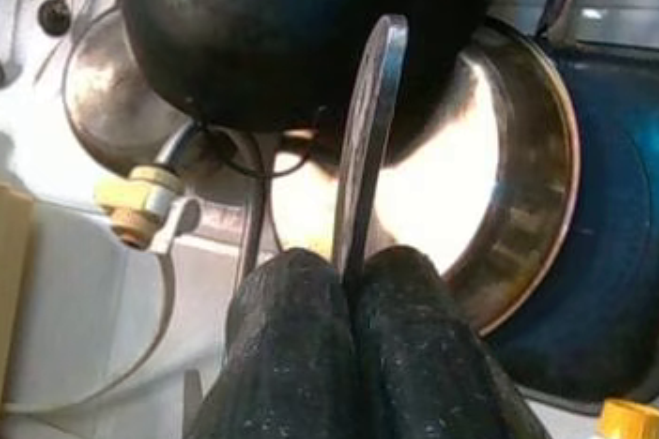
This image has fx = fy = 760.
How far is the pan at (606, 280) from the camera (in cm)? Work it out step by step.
True size: about 25.7 cm
Edges: (583, 412), (647, 50)
Apparent size = sqrt((647 - 583)^2 + (412 - 50)^2) = 368 px
Depth = focal length * true size / apparent size = 760 * 25.7 / 368 = 53.1 cm
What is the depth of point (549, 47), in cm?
54.8
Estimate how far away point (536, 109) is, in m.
0.518
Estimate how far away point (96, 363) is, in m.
0.794
